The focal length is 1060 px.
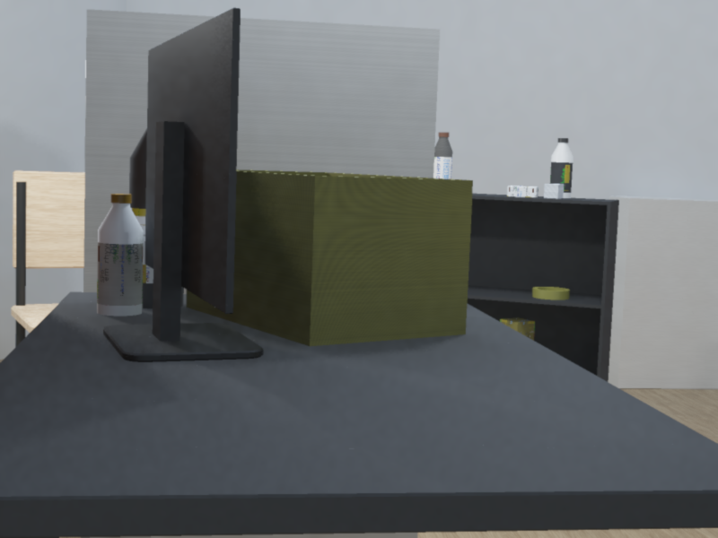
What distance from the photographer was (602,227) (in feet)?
9.944

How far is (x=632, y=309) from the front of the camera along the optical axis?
175.02 inches

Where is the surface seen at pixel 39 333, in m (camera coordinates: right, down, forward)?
(-0.421, 0.084, 1.396)

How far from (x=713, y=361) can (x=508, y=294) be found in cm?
191.9

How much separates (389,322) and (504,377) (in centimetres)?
26.3

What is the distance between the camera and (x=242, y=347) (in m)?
1.290

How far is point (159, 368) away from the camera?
1196mm

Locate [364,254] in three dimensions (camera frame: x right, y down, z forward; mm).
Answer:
(8, -20, 1404)

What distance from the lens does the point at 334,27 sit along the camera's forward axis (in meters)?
2.147

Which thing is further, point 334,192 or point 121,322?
point 121,322

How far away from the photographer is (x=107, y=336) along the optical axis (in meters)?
1.359

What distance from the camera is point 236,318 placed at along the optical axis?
1541 millimetres

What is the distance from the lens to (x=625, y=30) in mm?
4601

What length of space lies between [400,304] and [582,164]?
11.257ft

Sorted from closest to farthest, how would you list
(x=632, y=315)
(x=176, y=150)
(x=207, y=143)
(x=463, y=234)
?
1. (x=207, y=143)
2. (x=176, y=150)
3. (x=463, y=234)
4. (x=632, y=315)

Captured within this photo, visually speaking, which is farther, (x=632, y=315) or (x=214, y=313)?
(x=632, y=315)

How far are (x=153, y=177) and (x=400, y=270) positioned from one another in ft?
1.246

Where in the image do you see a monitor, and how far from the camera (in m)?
(190,195), 1.267 m
